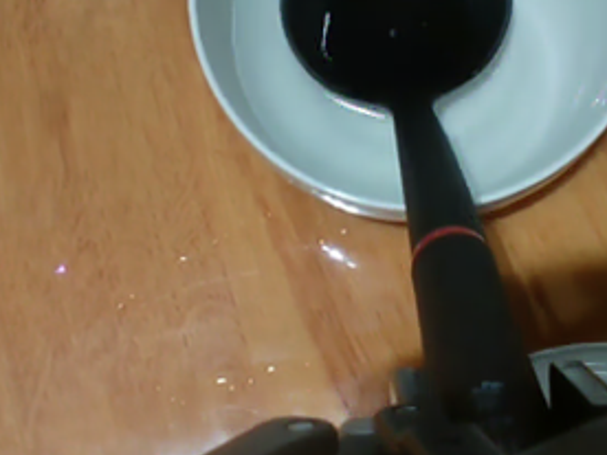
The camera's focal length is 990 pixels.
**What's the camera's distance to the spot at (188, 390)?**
Its depth is about 43.3 cm.

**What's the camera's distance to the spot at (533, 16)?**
Its depth is about 43.3 cm.

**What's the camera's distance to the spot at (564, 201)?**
Its depth is about 44.0 cm.

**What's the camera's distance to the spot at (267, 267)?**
Its depth is about 44.1 cm.

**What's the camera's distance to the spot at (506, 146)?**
Its depth is about 42.3 cm.

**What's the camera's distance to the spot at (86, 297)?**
Its depth is about 44.3 cm.

